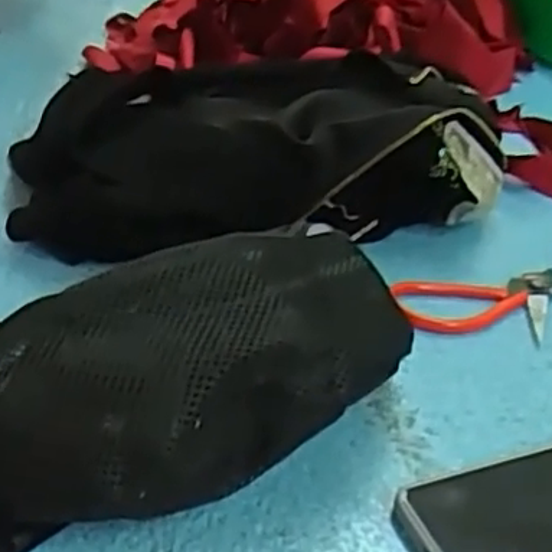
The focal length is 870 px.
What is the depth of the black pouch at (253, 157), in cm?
61.7
